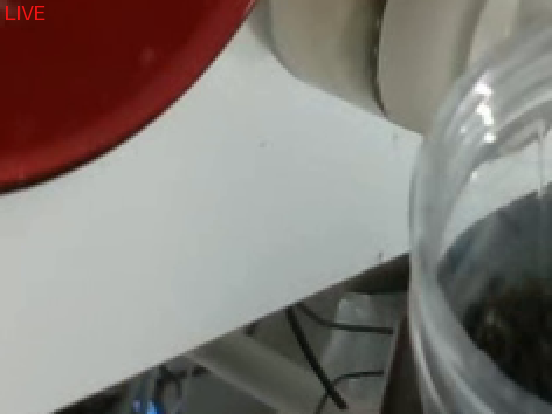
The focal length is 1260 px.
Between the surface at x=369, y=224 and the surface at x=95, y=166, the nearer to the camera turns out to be the surface at x=95, y=166.
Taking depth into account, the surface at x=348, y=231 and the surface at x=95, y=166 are 15 cm apart.
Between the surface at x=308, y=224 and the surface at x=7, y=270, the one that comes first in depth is the surface at x=7, y=270.
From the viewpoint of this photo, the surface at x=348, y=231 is 49 cm away.
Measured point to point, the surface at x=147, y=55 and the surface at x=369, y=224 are 23 cm apart.
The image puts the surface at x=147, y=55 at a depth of 28 cm.
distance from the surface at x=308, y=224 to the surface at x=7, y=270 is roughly 14 cm
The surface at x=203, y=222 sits 41 cm from the camera.
